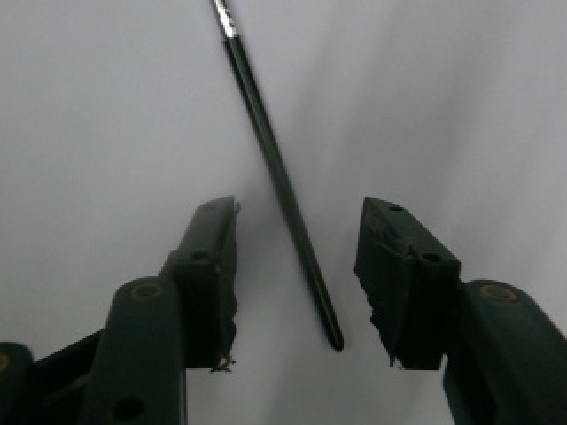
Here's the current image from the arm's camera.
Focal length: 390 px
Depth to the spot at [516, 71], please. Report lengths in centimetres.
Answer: ~13.7 centimetres
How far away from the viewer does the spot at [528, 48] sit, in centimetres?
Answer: ~13.6 centimetres
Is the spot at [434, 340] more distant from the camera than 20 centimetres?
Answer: no
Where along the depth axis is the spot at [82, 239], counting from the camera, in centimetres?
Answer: ~12.5 centimetres
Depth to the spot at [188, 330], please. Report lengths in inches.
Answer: ~2.9 inches
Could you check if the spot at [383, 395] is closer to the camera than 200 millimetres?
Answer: yes
